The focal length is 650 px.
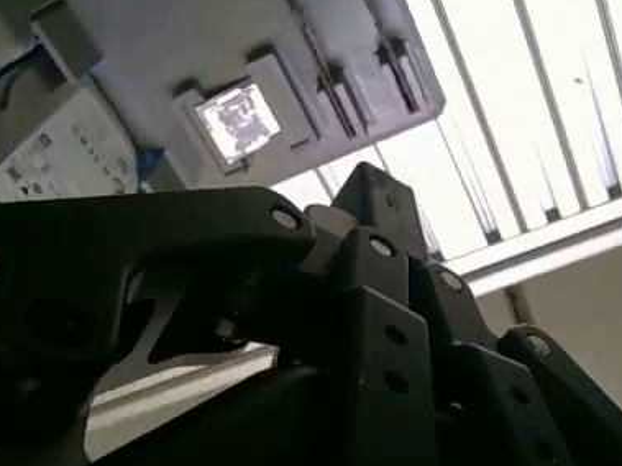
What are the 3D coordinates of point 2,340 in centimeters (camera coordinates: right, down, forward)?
(-3.1, 1.1, 6.8)

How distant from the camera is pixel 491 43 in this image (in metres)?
0.346

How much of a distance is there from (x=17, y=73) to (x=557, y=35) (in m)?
0.273

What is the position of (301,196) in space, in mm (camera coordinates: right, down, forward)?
(-5, -23, 406)

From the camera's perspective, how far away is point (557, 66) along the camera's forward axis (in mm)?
350

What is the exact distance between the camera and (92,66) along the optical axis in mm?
359

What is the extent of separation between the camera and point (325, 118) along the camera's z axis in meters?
0.364

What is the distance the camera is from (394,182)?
0.509ft

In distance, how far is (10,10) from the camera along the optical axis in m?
0.219

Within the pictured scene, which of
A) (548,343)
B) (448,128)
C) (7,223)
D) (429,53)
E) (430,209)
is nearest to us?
(7,223)

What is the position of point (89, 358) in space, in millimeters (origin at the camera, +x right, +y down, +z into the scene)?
(-23, 13, 70)

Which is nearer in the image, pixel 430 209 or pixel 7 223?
pixel 7 223

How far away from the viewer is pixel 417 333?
9.3 centimetres

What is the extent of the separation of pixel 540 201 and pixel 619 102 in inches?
2.95

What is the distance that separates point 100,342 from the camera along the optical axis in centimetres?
7.3

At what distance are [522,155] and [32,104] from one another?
0.267m

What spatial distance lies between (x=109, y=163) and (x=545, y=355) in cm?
28.7

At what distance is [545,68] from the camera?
35.1 cm

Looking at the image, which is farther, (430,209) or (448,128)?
(430,209)

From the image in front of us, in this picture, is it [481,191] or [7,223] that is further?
[481,191]

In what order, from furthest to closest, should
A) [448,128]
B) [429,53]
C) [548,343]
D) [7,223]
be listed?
[448,128] → [429,53] → [548,343] → [7,223]

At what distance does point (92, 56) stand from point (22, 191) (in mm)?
99

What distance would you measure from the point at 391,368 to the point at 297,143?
29.8cm
